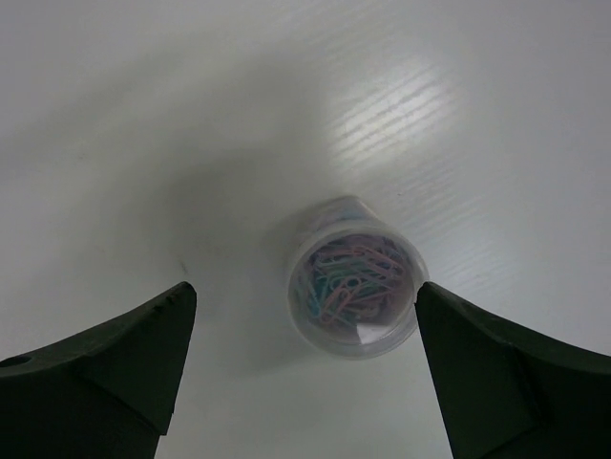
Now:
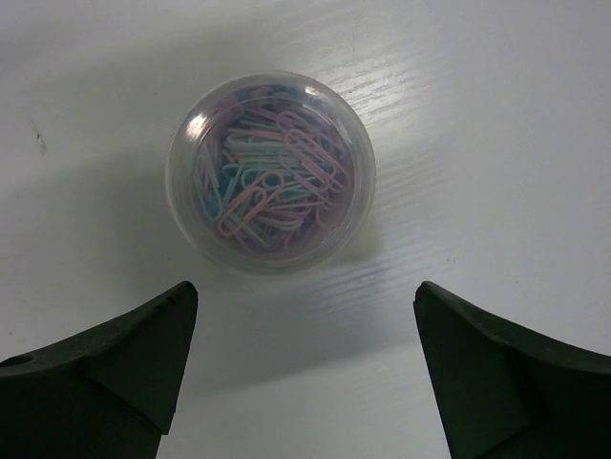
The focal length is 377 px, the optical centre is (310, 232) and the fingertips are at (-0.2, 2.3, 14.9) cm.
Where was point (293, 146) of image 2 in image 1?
[362, 257]
